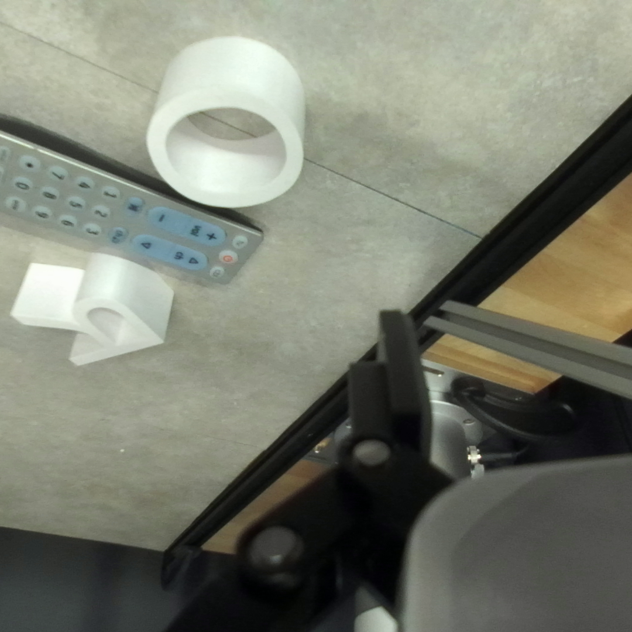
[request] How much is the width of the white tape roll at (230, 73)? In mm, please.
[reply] 62 mm.
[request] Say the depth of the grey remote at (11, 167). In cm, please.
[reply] 29 cm.
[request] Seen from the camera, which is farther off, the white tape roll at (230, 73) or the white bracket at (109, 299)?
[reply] The white bracket.
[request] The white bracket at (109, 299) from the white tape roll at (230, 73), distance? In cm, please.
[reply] 15 cm.
